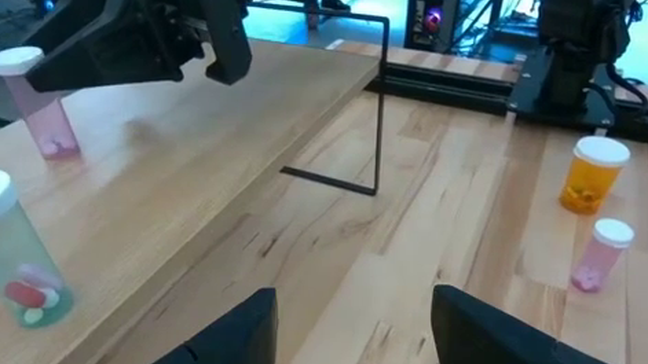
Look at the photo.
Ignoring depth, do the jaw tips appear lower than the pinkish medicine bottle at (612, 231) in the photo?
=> Yes.
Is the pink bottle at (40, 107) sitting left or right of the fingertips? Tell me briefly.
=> Left, that's it.
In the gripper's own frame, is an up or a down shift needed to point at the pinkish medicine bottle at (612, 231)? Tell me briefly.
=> It's down in the gripper's frame.
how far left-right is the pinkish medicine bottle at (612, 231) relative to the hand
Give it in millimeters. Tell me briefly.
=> Just about 219 millimetres right.
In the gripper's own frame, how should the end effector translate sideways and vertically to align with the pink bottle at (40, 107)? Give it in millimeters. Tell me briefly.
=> Go 170 millimetres left and 34 millimetres up.
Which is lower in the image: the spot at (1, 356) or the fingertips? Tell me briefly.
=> In the image, the spot at (1, 356) appears lower than the fingertips.
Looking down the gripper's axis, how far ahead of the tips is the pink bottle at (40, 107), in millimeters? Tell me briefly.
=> I'd say 170 millimetres.
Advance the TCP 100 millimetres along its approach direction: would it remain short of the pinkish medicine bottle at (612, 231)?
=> yes
